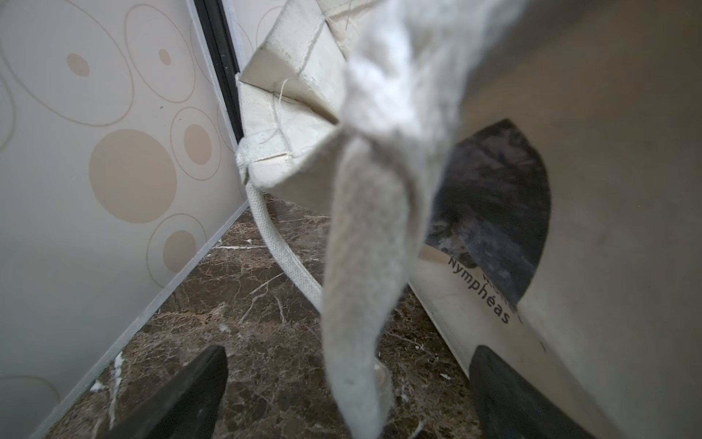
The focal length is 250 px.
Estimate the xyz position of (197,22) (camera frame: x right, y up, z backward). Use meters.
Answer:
(-0.231, 0.287, -0.379)

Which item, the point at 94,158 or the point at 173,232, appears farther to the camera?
the point at 173,232

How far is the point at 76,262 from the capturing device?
24.5 cm

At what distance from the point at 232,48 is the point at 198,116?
127 millimetres

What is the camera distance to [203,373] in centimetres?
7.8

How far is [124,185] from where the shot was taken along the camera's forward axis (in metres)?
0.288

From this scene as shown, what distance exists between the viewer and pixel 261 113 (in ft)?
0.511

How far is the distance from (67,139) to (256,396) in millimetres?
286

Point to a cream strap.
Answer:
(365, 266)

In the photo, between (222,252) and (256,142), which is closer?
(256,142)

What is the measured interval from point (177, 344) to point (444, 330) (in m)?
0.244

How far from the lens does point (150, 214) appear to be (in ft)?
1.049

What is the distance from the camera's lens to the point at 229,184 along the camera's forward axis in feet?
1.544

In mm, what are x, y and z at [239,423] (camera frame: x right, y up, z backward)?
(-78, -138, -178)

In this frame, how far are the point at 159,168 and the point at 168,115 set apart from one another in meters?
0.072

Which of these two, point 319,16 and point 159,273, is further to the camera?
point 159,273

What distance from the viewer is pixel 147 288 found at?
31.9cm

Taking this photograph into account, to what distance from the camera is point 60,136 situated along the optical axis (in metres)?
0.231
